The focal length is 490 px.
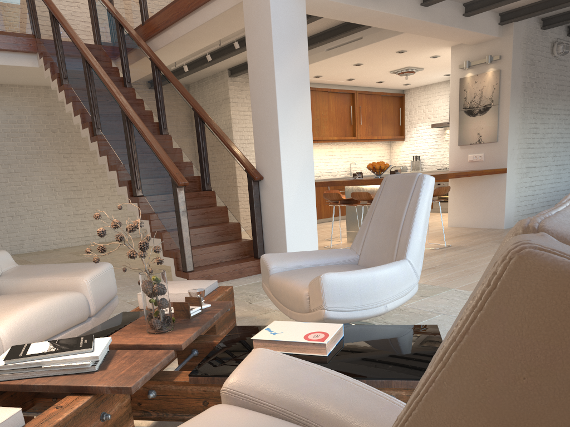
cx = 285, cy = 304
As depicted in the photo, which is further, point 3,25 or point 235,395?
point 3,25

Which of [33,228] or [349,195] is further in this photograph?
[33,228]

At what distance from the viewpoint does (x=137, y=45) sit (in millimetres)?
6692

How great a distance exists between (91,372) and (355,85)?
1024cm

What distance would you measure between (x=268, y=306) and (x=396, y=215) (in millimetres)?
1417

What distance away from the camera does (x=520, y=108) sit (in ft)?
23.9

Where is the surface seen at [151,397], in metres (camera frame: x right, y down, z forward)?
(-0.52, 0.36, 1.87)

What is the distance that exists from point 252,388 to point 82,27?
388 inches

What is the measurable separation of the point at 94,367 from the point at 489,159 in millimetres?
7327

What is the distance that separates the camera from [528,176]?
25.5 feet

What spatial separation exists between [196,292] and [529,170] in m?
7.10

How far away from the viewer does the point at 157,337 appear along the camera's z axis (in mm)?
2138

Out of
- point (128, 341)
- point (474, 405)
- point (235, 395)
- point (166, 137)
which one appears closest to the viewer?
point (474, 405)

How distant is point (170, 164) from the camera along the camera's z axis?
4766 millimetres

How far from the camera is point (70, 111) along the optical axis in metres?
6.66

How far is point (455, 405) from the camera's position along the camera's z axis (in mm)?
375

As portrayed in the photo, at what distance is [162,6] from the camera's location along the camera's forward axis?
654cm

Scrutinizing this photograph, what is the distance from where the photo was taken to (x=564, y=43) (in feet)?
24.5

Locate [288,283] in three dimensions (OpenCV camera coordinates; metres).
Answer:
(0.02, -0.12, 2.92)

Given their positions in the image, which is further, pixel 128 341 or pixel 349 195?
pixel 349 195

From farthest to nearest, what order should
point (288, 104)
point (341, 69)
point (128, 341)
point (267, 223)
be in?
1. point (341, 69)
2. point (267, 223)
3. point (288, 104)
4. point (128, 341)

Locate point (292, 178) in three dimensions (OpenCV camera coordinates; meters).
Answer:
(0.08, -1.30, 5.04)

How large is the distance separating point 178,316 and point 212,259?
2933mm
